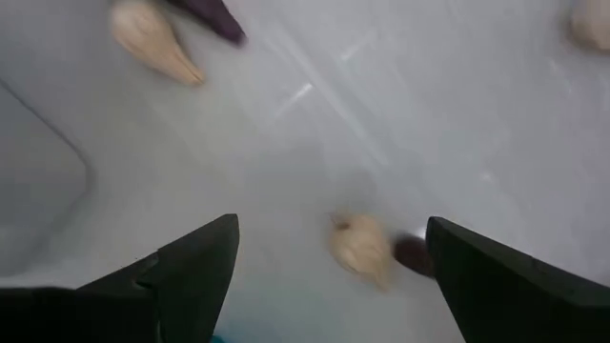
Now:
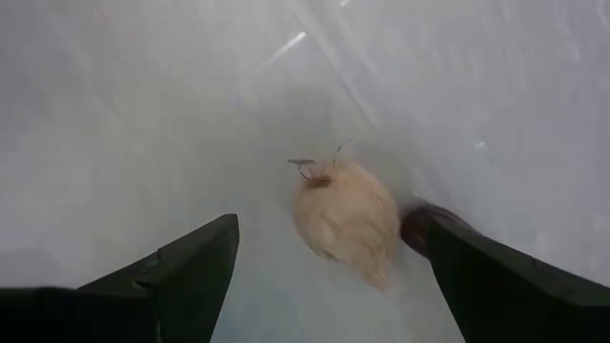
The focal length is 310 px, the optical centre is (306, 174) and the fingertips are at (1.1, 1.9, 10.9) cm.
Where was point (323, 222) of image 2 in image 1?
[347, 249]
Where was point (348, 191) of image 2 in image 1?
[360, 230]
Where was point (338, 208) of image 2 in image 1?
[355, 240]
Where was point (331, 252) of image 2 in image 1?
[354, 267]
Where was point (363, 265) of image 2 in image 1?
[372, 274]
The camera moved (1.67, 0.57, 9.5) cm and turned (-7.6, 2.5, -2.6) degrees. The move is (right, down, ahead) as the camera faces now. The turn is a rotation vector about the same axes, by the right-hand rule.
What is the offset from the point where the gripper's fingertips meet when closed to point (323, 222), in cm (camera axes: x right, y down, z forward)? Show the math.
Match in image 1: (347, 249)
Lens distortion: small
With the camera's turn undone = (347, 249) rotated by (7.6, -2.5, 2.6) degrees = (330, 208)
Shift in y = 208 - 222 = -14 px
Pixels from centre = 208 - 174 = 34 px
Depth = (focal length × move down - pixels from centre × move ahead) / shift = (310 × 0.57 - 34 × 9.5) / (-14) = (176.7 - 323) / (-14) = -146.3 / (-14) = 10.5 cm
Right of the camera = (x - centre x) × depth / focal length = (323 - 306) × 10.5 / 310 = 0.6 cm
Down from the camera = (y - centre y) × depth / focal length = (222 - 174) × 10.5 / 310 = 1.6 cm
From the fingertips = (right, down, depth) - fingertips = (0.6, 1.6, 10.5) - (1.1, 1.9, 10.9) = (-0.5, -0.3, -0.4) cm
Is that point where the fingertips would close? yes
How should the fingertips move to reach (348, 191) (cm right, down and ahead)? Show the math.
Match in image 1: (360, 230)
Lens distortion: small
With the camera's turn undone = (360, 230) rotated by (7.6, -2.5, 2.6) degrees = (344, 190)
Shift in x = 344 - 348 = -4 px, too small to triangulate
Depth by eye ≈ 11.5 cm
Right of the camera = (x - centre x) × depth / focal length = (348 - 306) × 11.5 / 310 = 1.6 cm
Down from the camera = (y - centre y) × depth / focal length = (191 - 174) × 11.5 / 310 = 0.6 cm
From the fingertips = (right, down, depth) - fingertips = (1.6, 0.6, 11.5) - (1.1, 1.9, 10.9) = (0.5, -1.3, 0.6) cm
Is that point where the fingertips would close? maybe
